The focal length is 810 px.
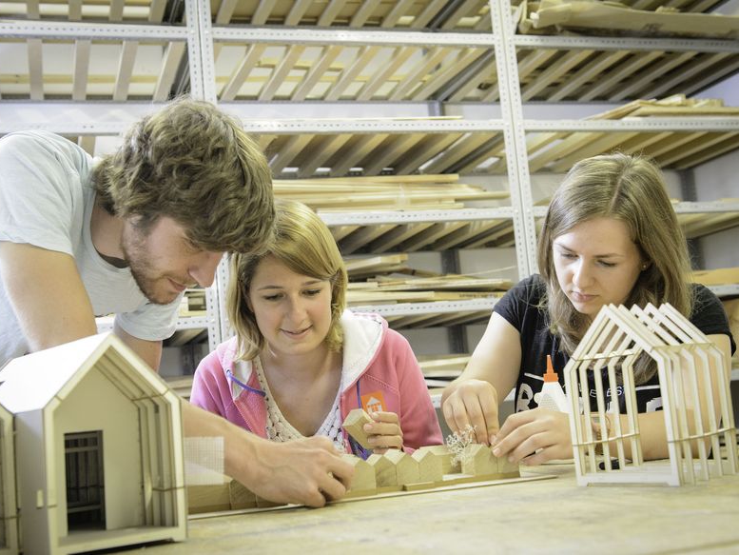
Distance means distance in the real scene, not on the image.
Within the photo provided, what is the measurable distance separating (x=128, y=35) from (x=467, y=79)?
1.62m

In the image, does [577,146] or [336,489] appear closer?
[336,489]

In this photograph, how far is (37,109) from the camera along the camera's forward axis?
3.42 m

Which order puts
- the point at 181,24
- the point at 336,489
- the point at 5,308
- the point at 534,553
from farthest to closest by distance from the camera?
the point at 181,24
the point at 5,308
the point at 336,489
the point at 534,553

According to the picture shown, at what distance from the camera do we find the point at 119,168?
4.67 feet

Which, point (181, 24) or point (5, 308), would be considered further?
point (181, 24)

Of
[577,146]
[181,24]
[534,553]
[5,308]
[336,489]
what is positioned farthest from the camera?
[577,146]

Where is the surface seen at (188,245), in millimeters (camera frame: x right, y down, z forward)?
(-322, -58, 1436)

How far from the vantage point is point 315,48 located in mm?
3645

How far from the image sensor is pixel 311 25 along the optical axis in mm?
3397

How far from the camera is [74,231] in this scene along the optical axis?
1478 millimetres

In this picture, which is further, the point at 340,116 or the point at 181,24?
the point at 340,116

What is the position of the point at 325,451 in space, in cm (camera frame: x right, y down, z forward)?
(-6, 25, 117)

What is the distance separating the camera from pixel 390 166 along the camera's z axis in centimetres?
378

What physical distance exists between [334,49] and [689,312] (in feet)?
6.46

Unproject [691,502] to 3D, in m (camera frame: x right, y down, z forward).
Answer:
(0.35, 0.24, 0.87)

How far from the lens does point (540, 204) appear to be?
11.4ft

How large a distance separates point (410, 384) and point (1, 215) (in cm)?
103

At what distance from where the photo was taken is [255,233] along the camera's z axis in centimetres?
146

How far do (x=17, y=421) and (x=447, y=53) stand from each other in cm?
298

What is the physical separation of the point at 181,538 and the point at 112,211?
0.76m

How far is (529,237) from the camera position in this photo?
3.27 metres

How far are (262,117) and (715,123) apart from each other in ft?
6.64
